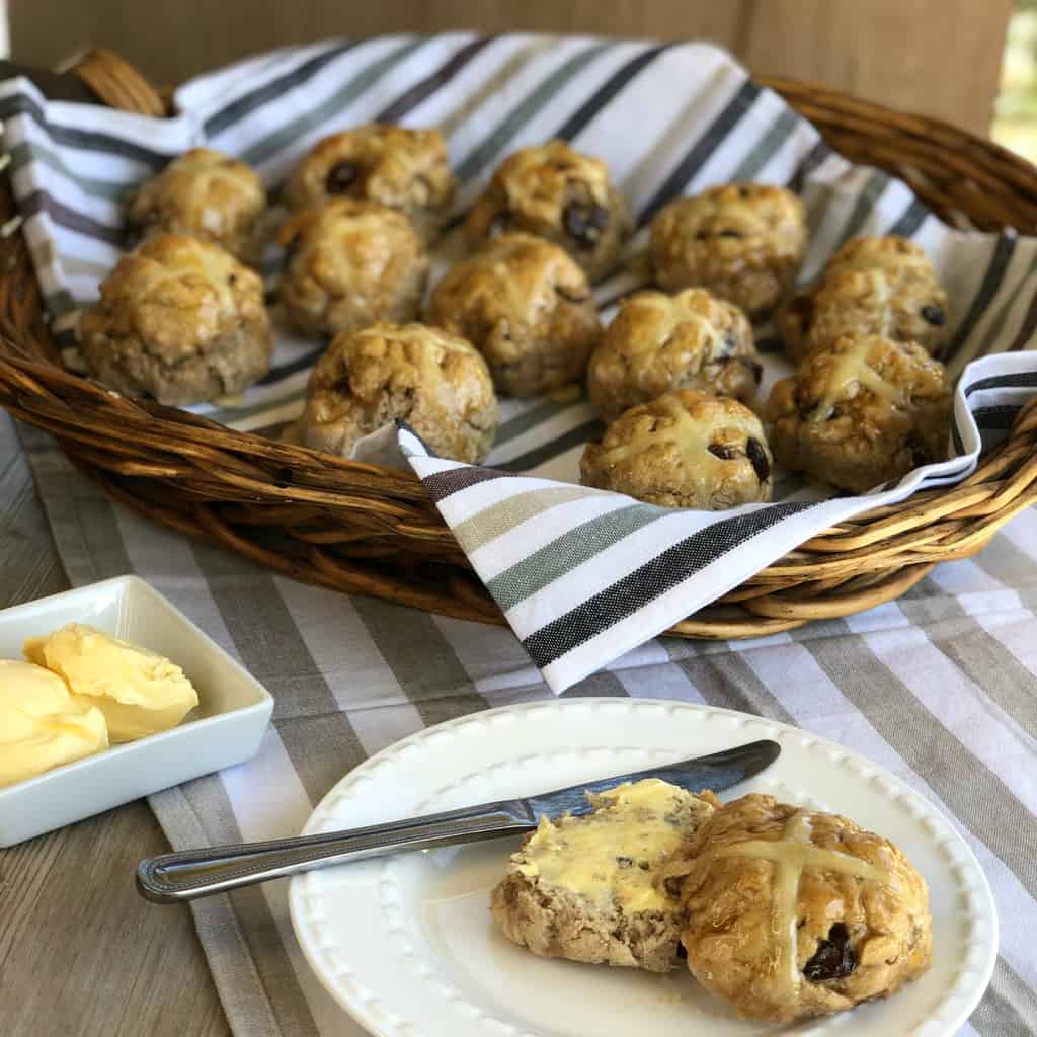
The butter knife has a depth from the camera of 23.5 inches.
The point at x=272, y=810 has a depth from the camera of 25.7 inches.
The butter pat at pixel x=116, y=680 has a depth from the camera of 24.9 inches.
